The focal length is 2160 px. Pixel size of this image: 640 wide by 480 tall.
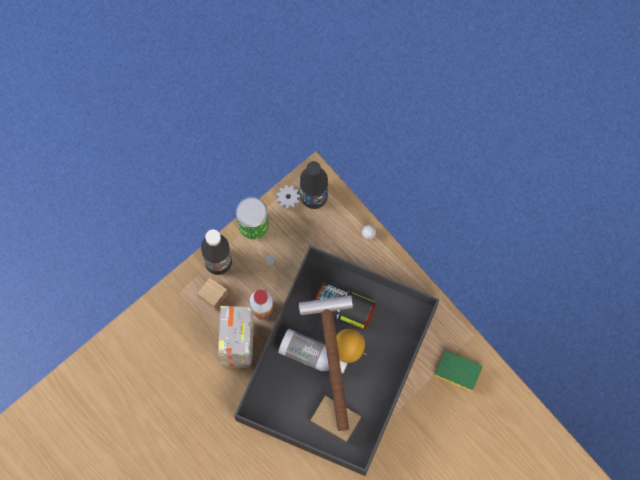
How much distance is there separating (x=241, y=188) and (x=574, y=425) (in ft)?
3.490

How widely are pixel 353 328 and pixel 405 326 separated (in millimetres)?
112

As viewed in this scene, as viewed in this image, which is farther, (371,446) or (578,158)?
(578,158)

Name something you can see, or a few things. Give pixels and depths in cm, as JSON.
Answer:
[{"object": "gear", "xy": [286, 201], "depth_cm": 468.7}, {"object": "can", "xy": [252, 218], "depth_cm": 457.6}]

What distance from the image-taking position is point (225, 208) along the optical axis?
18.592 feet

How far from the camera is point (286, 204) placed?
4.685 meters

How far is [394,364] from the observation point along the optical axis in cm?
462.4

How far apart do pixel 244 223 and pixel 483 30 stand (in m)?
1.444

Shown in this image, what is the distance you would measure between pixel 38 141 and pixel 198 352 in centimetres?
128.1

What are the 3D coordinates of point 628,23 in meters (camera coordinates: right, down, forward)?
(0.826, -0.580, 5.784)

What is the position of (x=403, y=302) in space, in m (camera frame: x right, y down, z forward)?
(0.180, 0.135, 4.655)

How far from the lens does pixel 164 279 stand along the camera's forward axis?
4672 mm

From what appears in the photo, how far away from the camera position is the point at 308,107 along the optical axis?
573.1 centimetres

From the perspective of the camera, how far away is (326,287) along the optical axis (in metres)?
4.600

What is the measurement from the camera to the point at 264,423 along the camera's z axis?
4595 millimetres

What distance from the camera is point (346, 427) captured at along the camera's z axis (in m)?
4.542

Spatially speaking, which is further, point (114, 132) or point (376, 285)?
point (114, 132)

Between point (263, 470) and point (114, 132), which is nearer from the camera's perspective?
point (263, 470)
